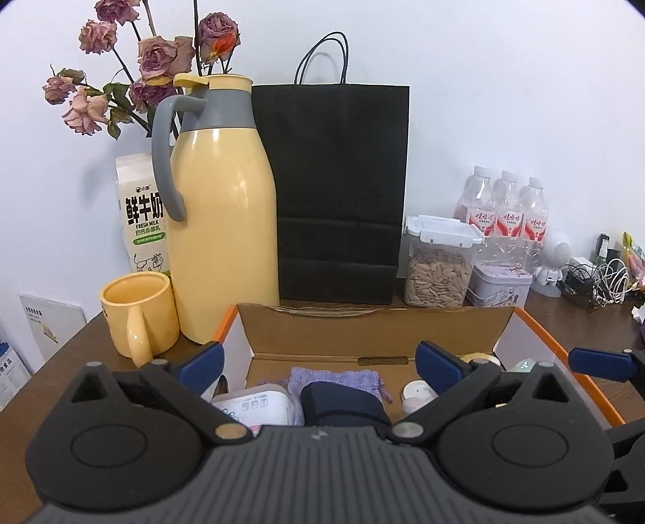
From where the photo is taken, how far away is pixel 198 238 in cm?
29.8

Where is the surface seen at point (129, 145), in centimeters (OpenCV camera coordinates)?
(-40.7, -26.4, 50.9)

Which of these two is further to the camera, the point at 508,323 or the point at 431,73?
the point at 431,73

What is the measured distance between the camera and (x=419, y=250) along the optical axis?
0.424 metres

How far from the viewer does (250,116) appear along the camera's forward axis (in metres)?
0.307

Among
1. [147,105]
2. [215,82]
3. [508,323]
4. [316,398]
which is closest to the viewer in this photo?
[316,398]

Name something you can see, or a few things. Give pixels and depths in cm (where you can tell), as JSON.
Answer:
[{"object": "stiff navy case", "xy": [342, 403]}, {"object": "cardboard box", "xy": [375, 322], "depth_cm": 31.2}, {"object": "thermos", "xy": [224, 209], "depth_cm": 29.7}, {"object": "plain white wall", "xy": [504, 100], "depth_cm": 43.1}]

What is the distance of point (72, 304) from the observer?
676mm

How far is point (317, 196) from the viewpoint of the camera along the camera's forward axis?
42.7cm

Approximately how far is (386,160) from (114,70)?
0.630 m

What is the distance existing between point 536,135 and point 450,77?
8.42 inches

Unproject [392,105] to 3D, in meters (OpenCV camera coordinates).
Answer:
(0.098, -0.223, 0.359)

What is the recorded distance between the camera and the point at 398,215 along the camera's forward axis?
41.7 cm

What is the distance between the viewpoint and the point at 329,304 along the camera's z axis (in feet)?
1.550

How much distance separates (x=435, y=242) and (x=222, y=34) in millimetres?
385

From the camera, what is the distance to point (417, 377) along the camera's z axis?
30.5 centimetres

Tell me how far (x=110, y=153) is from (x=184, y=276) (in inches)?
18.01

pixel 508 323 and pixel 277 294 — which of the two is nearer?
pixel 508 323
